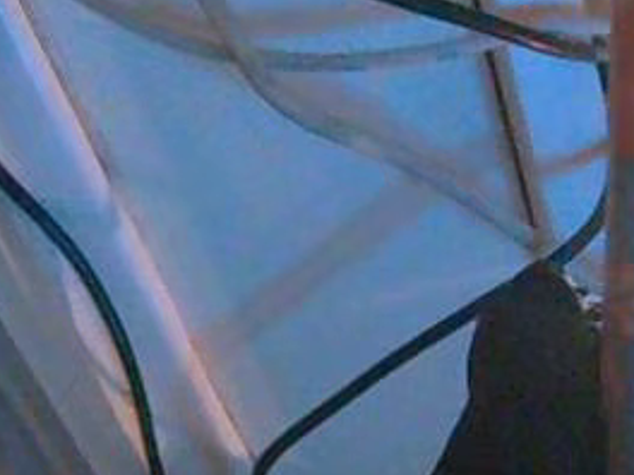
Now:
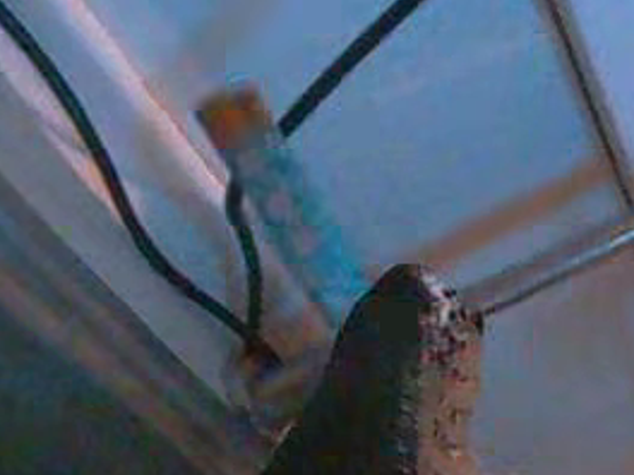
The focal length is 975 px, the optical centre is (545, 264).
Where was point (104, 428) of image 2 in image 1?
out of view
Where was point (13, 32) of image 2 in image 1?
[93, 291]
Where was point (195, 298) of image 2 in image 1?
out of view
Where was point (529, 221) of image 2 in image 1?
out of view
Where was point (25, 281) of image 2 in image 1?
out of view
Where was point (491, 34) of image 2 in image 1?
hidden
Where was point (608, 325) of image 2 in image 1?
out of view
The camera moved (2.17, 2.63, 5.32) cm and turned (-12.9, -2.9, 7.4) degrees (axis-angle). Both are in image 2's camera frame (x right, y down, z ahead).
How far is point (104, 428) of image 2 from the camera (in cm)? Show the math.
Match in image 1: out of view, so can't triangulate
Estimated depth ≈ 35.0 cm
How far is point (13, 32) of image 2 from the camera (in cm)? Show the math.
Match in image 1: (93, 291)
Lens distortion: too large to triangulate
Estimated depth ≈ 33.3 cm
